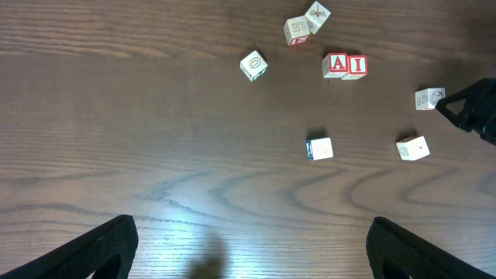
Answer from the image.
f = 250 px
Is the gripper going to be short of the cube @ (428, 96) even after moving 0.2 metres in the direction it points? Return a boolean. true
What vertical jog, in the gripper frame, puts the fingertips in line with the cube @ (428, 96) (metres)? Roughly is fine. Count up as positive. -0.04
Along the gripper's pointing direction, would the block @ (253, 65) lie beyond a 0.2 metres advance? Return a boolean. true
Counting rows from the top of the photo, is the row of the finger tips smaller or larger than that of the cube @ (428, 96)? larger
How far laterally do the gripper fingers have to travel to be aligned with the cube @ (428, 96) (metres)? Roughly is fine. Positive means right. +0.28
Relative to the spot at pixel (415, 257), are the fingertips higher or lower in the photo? higher
